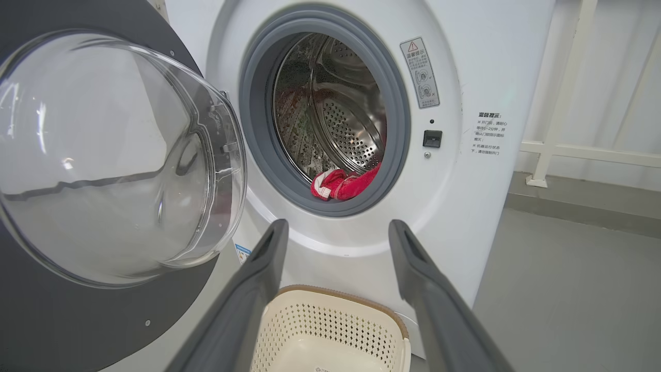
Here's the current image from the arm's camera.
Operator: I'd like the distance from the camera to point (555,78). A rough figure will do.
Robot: around 973 millimetres
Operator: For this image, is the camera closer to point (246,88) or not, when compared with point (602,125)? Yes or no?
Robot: yes
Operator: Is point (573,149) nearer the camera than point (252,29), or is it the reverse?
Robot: point (252,29)
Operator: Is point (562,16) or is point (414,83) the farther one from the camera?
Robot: point (562,16)
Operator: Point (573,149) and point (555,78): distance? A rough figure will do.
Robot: around 293 millimetres
